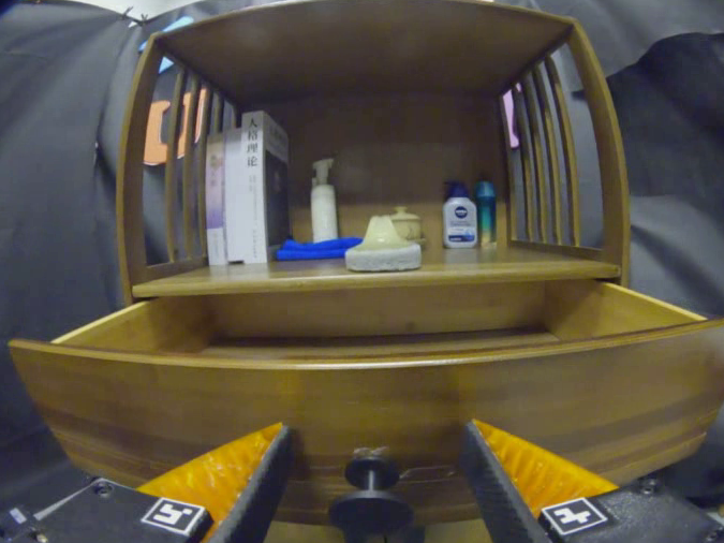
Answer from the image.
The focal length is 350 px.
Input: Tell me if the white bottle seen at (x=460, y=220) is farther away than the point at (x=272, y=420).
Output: yes
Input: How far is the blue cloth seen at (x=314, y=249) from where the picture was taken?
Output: ~514 mm
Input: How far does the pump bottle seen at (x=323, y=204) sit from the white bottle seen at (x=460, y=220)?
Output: ~251 mm
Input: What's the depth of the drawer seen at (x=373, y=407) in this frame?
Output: ~137 mm
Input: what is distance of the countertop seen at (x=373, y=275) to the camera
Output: ~310 mm
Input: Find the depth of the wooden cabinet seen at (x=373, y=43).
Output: ~408 mm
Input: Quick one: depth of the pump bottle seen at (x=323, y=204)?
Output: ~603 mm
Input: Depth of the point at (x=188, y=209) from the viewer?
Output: ~464 mm
